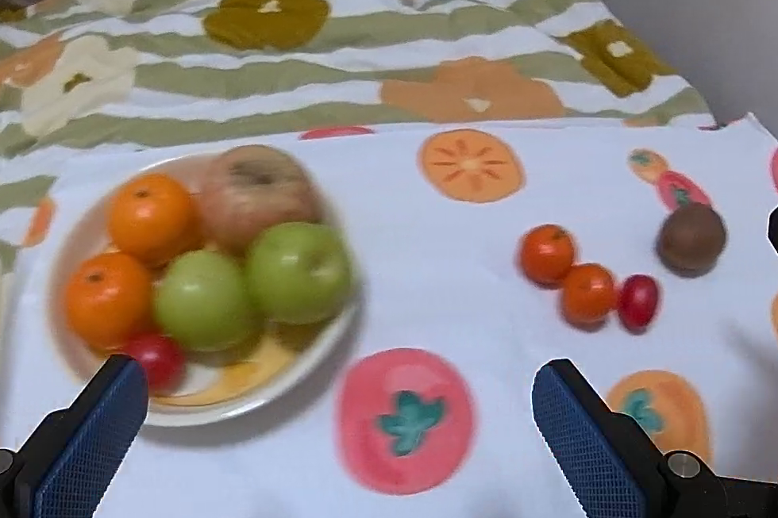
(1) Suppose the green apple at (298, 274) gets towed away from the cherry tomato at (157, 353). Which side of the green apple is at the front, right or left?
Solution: Right
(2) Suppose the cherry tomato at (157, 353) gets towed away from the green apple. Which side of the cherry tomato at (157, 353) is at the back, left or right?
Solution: Right
